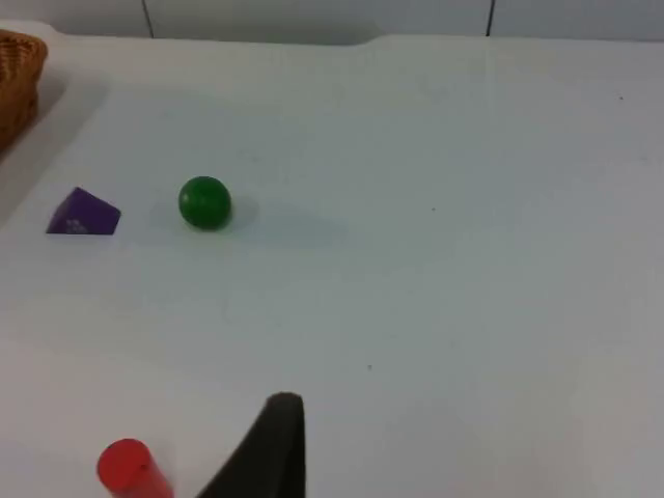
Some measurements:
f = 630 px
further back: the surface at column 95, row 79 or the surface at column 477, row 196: the surface at column 95, row 79
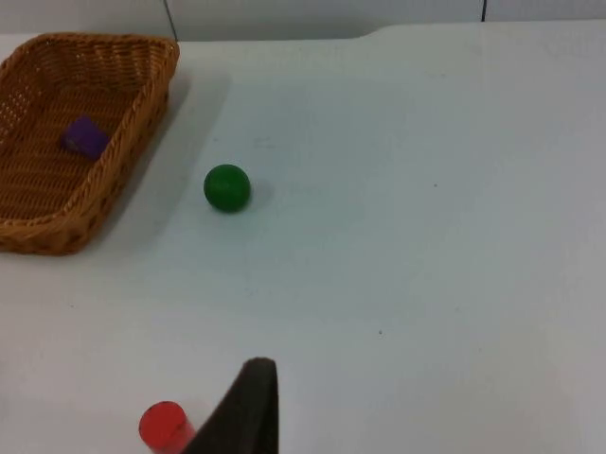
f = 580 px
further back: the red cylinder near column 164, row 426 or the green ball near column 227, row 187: the green ball
